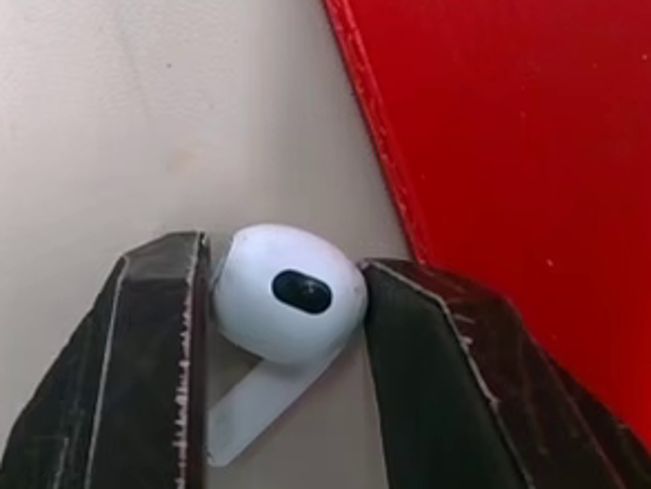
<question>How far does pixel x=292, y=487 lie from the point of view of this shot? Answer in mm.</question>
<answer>approx. 107 mm</answer>
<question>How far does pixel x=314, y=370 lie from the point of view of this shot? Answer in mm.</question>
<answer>approx. 98 mm</answer>
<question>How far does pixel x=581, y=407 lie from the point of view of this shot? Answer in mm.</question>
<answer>approx. 72 mm</answer>
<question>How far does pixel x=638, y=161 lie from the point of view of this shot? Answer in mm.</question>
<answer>approx. 106 mm</answer>
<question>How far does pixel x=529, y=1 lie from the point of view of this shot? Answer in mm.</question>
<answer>approx. 102 mm</answer>
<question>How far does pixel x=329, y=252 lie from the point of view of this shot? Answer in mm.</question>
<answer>approx. 94 mm</answer>
